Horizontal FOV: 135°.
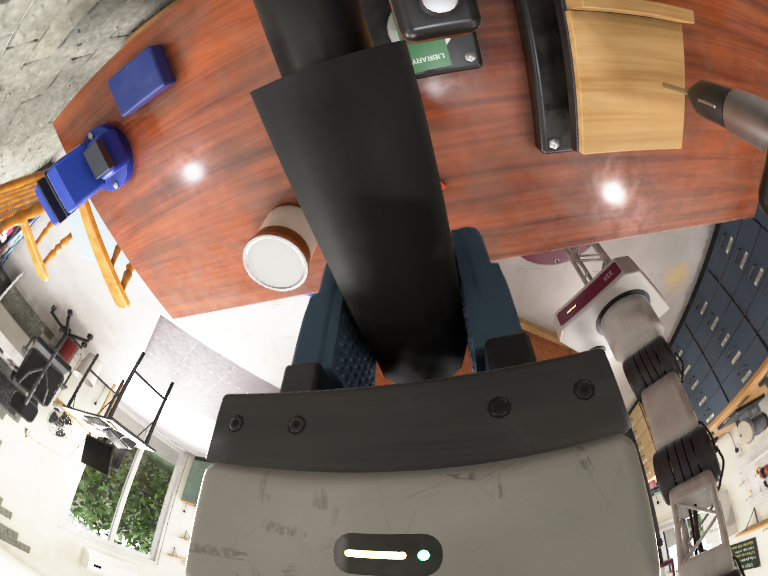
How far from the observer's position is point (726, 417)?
1.212 metres

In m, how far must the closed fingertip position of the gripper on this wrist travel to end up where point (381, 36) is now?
0.384

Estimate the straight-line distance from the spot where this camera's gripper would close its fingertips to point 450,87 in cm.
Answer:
40.1

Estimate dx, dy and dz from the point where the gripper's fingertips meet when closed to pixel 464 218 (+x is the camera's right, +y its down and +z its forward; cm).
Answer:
(12.8, -11.5, 41.3)

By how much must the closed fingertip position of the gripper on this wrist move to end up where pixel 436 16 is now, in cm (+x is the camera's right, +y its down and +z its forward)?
(2.2, -16.4, 2.1)

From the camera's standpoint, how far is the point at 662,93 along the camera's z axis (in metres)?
0.250

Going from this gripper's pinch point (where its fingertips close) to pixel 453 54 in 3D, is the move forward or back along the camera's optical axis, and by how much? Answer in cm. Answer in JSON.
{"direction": "forward", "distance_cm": 21.8}

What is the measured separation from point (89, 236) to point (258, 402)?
1.163m

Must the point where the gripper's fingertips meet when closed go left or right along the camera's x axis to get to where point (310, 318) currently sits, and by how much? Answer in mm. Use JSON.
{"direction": "left", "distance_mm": 34}

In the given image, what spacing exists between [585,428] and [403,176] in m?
0.061

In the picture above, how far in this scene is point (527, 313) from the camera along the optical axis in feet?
5.975

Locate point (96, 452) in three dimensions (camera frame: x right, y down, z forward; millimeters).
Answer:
(-2852, 1632, 2052)

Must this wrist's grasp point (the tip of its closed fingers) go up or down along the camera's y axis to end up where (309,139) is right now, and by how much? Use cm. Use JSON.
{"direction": "up", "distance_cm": 2.3}

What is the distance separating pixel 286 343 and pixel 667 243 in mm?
2517

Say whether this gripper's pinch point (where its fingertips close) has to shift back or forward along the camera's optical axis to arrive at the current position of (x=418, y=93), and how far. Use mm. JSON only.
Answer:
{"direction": "back", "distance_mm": 68}

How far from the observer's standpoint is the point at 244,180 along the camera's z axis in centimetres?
51.2

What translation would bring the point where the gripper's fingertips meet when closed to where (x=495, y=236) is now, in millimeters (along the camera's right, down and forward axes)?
(190, -88, 431)

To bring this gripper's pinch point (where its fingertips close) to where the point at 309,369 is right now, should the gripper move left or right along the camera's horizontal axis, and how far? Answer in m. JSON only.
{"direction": "left", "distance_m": 0.031}

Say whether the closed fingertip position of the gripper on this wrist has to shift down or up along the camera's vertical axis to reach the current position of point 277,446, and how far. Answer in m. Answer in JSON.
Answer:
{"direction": "down", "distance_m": 0.040}

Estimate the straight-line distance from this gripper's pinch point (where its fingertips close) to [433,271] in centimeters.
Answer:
4.9
